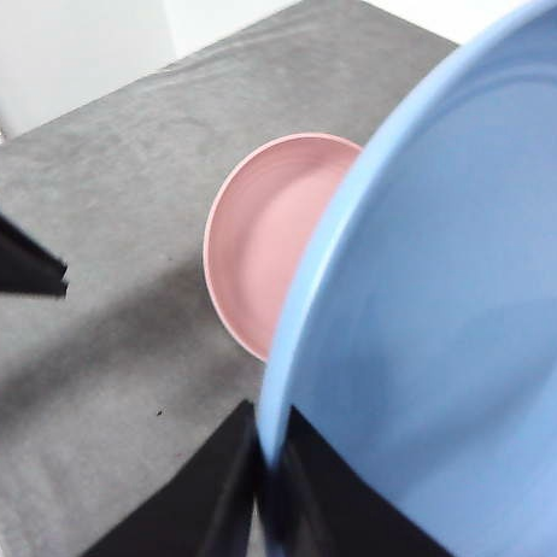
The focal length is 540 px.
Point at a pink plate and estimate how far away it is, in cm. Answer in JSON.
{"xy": [273, 235], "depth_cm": 47.1}
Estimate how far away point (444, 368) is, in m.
0.162
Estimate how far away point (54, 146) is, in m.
0.729
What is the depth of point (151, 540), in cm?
7.1
